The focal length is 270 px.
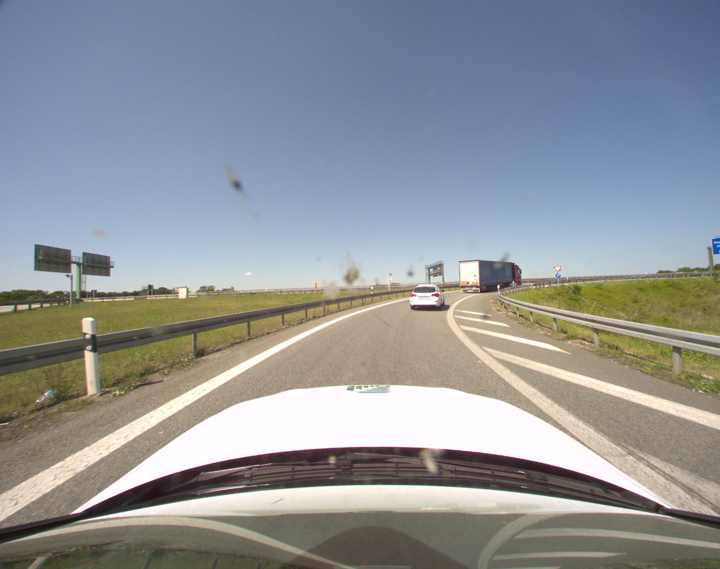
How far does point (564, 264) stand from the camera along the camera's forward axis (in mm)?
39652

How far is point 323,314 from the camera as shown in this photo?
43.0ft

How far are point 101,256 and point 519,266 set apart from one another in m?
80.1

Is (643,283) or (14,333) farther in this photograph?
(643,283)

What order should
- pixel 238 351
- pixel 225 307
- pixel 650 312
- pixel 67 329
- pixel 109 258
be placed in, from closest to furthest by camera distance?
1. pixel 238 351
2. pixel 67 329
3. pixel 225 307
4. pixel 650 312
5. pixel 109 258

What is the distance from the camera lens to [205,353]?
6.02 metres

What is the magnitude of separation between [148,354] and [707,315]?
196ft

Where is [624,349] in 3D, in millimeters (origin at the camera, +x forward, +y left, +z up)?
(6512, -6275, -1588)

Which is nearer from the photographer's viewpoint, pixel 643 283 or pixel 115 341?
pixel 115 341

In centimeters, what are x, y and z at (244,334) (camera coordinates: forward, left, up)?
(820, 369, -156)

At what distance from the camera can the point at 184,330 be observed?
596cm

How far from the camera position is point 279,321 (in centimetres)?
1143

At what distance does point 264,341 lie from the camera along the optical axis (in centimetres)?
719

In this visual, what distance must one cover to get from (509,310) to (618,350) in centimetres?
850

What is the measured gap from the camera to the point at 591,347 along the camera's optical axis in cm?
663

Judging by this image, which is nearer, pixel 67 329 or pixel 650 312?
pixel 67 329

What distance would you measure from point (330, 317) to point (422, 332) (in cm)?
507

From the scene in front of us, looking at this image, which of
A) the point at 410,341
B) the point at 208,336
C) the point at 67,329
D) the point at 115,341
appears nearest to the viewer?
the point at 115,341

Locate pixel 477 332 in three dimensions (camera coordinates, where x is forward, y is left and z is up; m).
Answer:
(8.41, -3.51, -1.53)

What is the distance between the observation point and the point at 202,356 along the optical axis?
5845mm

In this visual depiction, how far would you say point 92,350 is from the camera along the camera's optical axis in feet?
14.0

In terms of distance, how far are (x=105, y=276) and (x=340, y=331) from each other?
236 ft

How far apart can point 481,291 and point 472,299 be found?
43.5 ft
